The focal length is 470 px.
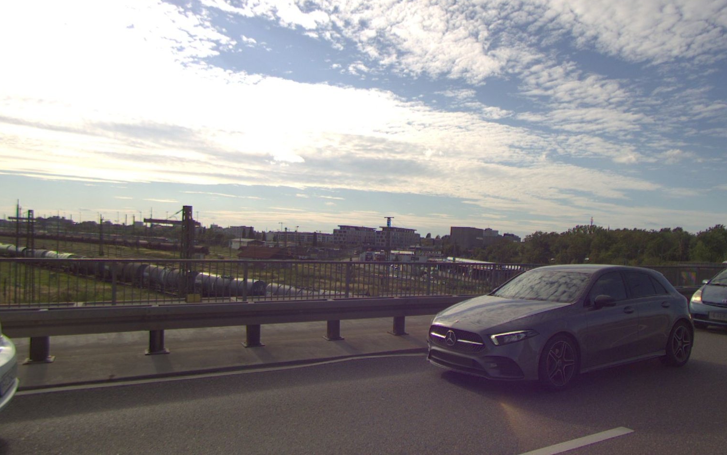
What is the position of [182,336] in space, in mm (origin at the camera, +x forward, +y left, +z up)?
(7129, 2735, -1586)

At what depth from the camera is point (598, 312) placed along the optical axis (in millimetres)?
5719

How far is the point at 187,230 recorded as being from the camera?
84.2 feet

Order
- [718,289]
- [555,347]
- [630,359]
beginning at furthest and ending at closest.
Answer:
[718,289] → [630,359] → [555,347]

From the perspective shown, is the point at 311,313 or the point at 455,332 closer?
the point at 455,332

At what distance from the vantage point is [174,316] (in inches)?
251

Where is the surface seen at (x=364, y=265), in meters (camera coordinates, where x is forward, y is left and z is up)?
(11.11, -0.03, -0.86)

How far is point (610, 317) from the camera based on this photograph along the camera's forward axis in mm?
5707

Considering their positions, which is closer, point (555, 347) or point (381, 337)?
point (555, 347)

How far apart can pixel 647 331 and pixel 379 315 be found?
4.66m

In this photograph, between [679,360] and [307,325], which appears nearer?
[679,360]

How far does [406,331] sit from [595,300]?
327 cm

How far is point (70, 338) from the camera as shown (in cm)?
669

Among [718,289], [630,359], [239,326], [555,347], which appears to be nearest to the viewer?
[555,347]

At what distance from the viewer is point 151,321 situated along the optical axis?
6.16 metres

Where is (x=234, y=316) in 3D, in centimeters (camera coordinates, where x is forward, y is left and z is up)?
(661, 181, -120)

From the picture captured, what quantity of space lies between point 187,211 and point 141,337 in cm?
1988

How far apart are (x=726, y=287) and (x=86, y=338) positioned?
11.9 meters

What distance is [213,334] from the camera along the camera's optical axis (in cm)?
730

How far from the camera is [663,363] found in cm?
659

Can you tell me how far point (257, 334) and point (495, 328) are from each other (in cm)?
380

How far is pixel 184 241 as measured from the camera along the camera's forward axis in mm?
25890

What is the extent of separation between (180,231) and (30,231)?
42744 mm
